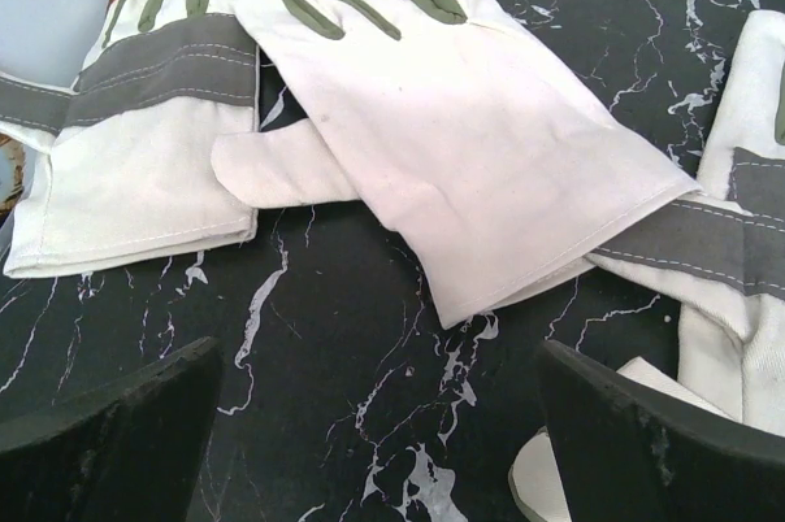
How far should you strafe to line up with the glove located at column 477, row 148, in millimetres? Answer in JSON. Positive means right.
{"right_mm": 46}

How far is it, along the gripper's heading, from the fingertips to the glove located at column 477, row 148, in millimetres? Answer in JSON.
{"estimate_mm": 124}

